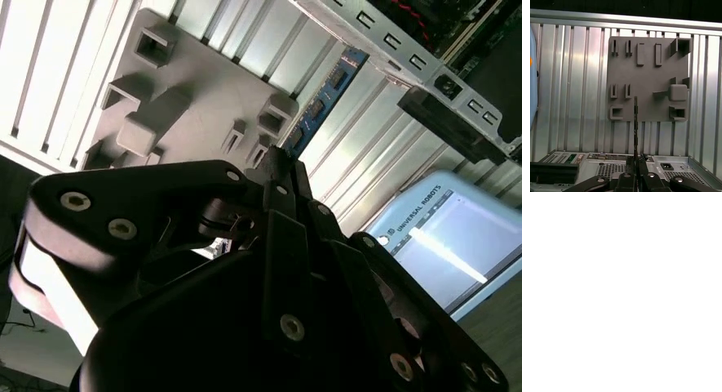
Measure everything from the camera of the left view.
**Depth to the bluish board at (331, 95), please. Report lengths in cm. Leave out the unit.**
15.4

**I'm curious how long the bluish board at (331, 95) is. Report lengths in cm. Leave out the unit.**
5.7

